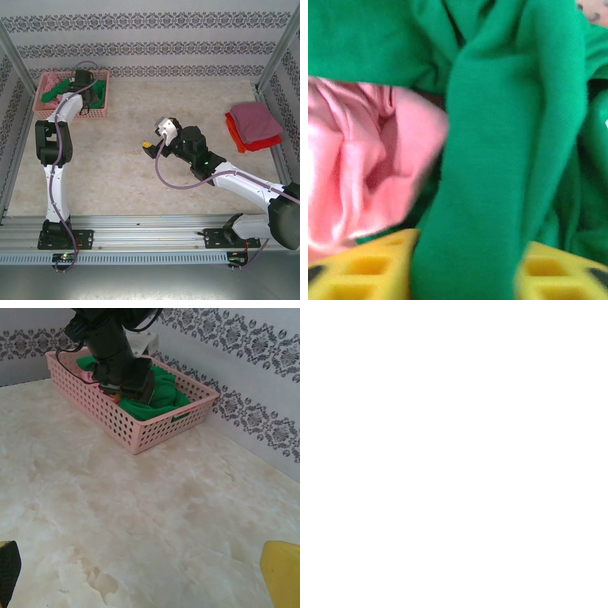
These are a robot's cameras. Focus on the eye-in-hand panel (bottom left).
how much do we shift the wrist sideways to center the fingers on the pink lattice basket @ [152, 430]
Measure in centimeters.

2.4 cm right

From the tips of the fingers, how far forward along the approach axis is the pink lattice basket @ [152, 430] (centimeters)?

35.9 cm

